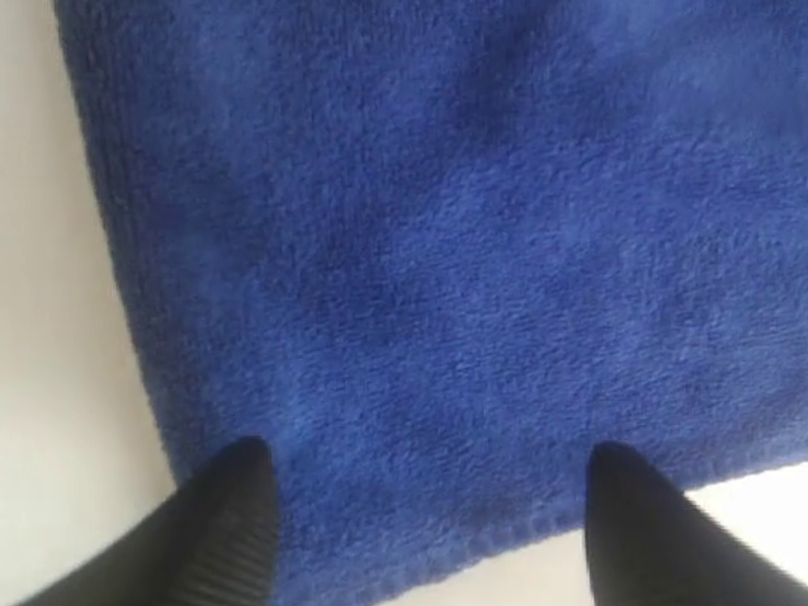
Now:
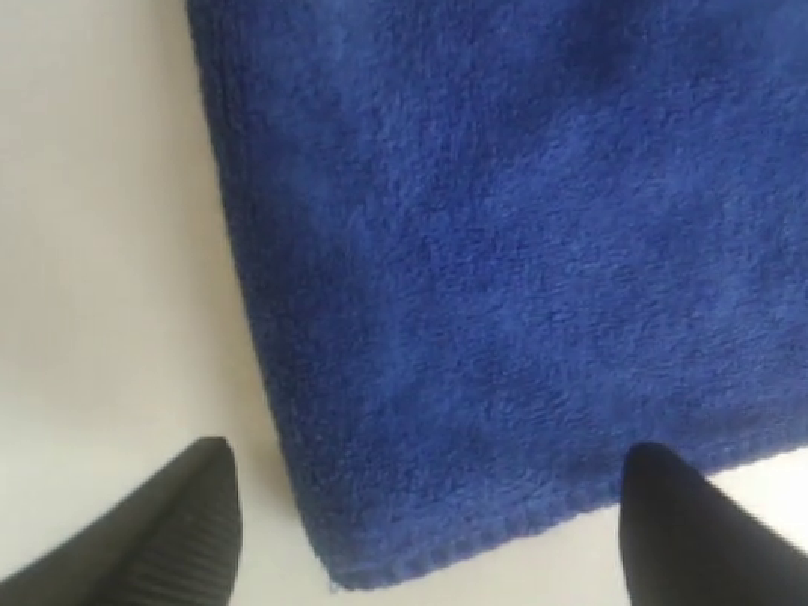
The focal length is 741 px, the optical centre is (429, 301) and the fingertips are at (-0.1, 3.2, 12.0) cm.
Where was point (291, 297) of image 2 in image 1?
[182, 363]
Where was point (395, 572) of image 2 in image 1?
out of view
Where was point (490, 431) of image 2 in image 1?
[392, 482]
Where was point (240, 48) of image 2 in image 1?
[120, 126]
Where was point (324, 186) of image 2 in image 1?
[214, 252]
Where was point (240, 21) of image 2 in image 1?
[120, 101]
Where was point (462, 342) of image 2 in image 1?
[364, 395]
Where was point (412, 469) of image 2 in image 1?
[307, 525]
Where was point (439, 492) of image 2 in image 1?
[335, 546]
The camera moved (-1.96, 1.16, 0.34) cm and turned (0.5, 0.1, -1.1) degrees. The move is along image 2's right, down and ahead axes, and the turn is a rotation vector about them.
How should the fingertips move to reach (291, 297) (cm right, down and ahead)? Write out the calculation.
Match in image 1: (182, 363)
Lens distortion: small
Without the rotation = (182, 363) rotated by (-0.5, -0.1, 1.1) degrees = (179, 365)
Shift in x = 179 - 291 = -112 px
Pixels from centre = 179 - 429 = -250 px
Depth = (focal length * move right - pixels from centre * move ahead) / shift = (741 * (-1.96) - (-250) * 0.34) / (-112) = (-1452.36 - (-85)) / (-112) = -1367.36 / (-112) = 12.2 cm
Right of the camera = (x - centre x) * depth / focal length = (291 - 429) * 12.2 / 741 = -2.3 cm
Down from the camera = (y - centre y) * depth / focal length = (297 - 301) * 12.2 / 741 = -0.1 cm
From the fingertips = (right, down, depth) - fingertips = (-2.3, -0.1, 12.2) - (-0.1, 3.2, 12.0) = (-2.2, -3.3, 0.2) cm
Is that point where the fingertips would close? no
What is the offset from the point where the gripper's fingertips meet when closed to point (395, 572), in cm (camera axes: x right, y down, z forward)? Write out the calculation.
Match in image 1: out of view, so can't triangulate
Depth by eye ~ 13.5 cm
Right of the camera = (x - centre x) * depth / focal length = (395 - 429) * 13.5 / 741 = -0.6 cm
Down from the camera = (y - centre y) * depth / focal length = (572 - 301) * 13.5 / 741 = 4.9 cm
From the fingertips = (right, down, depth) - fingertips = (-0.6, 4.9, 13.5) - (-0.1, 3.2, 12.0) = (-0.5, 1.7, 1.5) cm
Is that point where the fingertips would close? no
